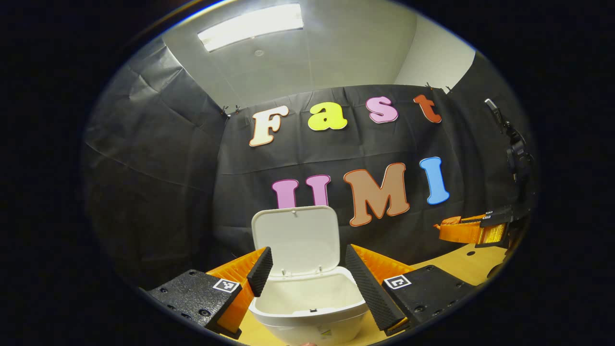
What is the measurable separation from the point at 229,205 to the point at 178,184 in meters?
0.349

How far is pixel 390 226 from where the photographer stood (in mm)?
636

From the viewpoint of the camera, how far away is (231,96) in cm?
172.9

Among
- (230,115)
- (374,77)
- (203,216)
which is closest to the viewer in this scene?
(203,216)

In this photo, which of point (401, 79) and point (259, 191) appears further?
point (401, 79)

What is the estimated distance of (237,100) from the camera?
183.4 centimetres

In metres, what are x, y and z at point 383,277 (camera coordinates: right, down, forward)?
(0.053, 0.082, 0.072)

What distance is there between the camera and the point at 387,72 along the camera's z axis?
4.514 ft

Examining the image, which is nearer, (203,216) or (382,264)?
(382,264)

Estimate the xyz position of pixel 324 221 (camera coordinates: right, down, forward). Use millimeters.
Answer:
(39, 120, 325)

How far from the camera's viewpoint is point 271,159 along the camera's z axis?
0.835 meters

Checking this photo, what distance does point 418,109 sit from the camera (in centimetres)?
66.0

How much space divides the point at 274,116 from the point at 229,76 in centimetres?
131.8

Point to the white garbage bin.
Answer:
(308, 303)

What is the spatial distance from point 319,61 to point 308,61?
0.133m

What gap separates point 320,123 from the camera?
829 millimetres

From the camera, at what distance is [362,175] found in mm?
705

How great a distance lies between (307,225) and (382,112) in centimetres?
81.5
